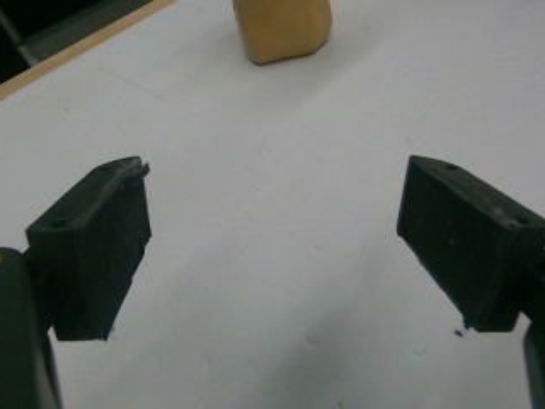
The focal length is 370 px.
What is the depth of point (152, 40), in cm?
42.6
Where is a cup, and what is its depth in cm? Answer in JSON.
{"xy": [281, 29], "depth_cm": 31.3}
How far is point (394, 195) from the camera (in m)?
0.222
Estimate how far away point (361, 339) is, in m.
0.173
